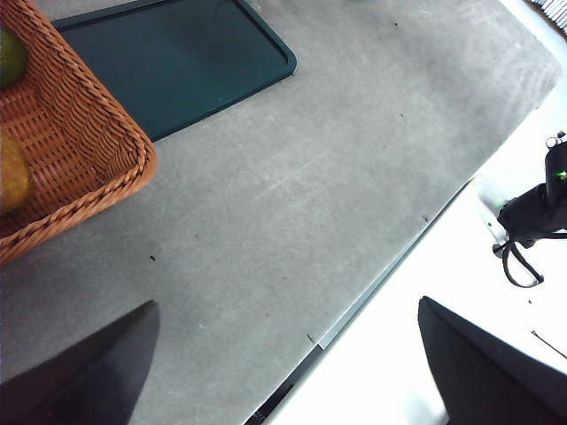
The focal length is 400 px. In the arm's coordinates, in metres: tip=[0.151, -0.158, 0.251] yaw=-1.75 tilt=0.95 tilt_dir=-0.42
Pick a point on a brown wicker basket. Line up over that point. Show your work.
Brown wicker basket: pixel (89, 155)
Spot straight below the gripper: (196, 402)
Error right in the picture ≈ -0.118 m
Error up in the picture ≈ 0.188 m
Picture right, in the arm's axes = (cos(yaw), sin(yaw)) = (cos(-1.75), sin(-1.75)) = (-0.178, -0.984)
Picture up, in the arm's axes = (-sin(yaw), cos(yaw)) = (0.984, -0.178)
Move = error right · picture right + error up · picture up = -0.118 · (-0.178, -0.984) + 0.188 · (0.984, -0.178) = (0.206, 0.083) m
Goal = tip + move = (0.151, -0.158) + (0.206, 0.083) = (0.357, -0.075) m
Distance to move = √(0.206² + 0.083²) = 0.222 m
Lined up before moving (within 0.02 m)? 0.222 ≥ 0.02, so no
